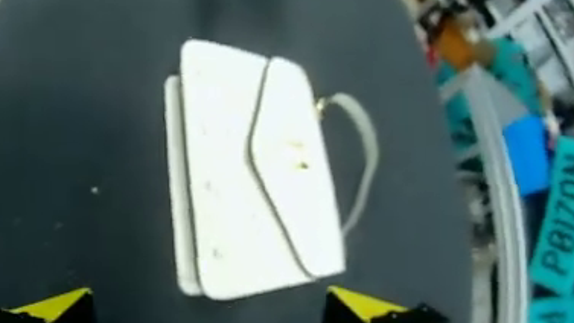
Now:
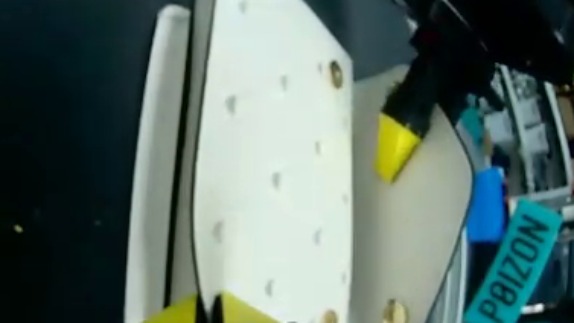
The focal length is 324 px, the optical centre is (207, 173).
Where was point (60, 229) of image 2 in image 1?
[118, 189]
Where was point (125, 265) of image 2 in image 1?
[155, 206]
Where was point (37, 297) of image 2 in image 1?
[107, 224]
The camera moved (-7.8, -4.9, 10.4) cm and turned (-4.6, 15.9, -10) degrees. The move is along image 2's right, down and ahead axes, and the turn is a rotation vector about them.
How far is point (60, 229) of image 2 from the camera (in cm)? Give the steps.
Same point in image 1: (118, 189)
Lens distortion: too large to triangulate
Depth by eye ≈ 12.3 cm
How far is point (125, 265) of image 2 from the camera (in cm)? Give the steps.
Same point in image 1: (155, 206)
Lens distortion: small
Without the rotation = (155, 206) rotated by (4.6, -15.9, 10) degrees = (53, 163)
Parallax in y = 163 − 265 = -102 px
Pixels from centre = 163 − 173 = -10 px
Depth = (focal length × move down − pixels from centre × move ahead) ÷ parallax = (324 × (-4.9) − (-10) × 10.4) ÷ (-102) = (-1587.6 − (-104)) ÷ (-102) = -1483.6 ÷ (-102) = 14.5 cm
